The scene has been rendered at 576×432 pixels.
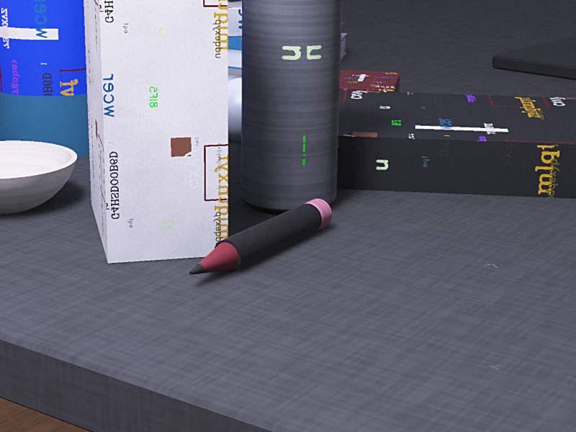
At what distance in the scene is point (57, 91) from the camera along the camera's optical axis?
0.712m

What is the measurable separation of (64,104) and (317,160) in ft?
0.637

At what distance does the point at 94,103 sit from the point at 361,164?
172 millimetres

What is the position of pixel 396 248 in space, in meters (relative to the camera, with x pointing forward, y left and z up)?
(0.568, -0.054, -0.016)

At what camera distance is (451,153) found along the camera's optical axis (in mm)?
655

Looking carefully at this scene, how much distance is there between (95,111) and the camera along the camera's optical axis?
0.561 metres

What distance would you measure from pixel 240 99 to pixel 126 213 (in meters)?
0.233

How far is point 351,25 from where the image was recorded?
1318mm

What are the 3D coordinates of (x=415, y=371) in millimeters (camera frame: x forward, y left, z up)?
(431, -48, -59)

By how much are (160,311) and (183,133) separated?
0.090 metres

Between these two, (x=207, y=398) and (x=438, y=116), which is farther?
(x=438, y=116)

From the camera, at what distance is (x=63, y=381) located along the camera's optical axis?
443 millimetres

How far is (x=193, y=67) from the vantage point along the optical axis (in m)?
0.520

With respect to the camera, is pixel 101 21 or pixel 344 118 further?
pixel 344 118

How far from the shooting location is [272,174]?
0.606 meters

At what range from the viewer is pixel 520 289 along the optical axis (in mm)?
517

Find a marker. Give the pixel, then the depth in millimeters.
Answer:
(266, 237), 543 millimeters

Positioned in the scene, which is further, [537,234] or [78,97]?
[78,97]
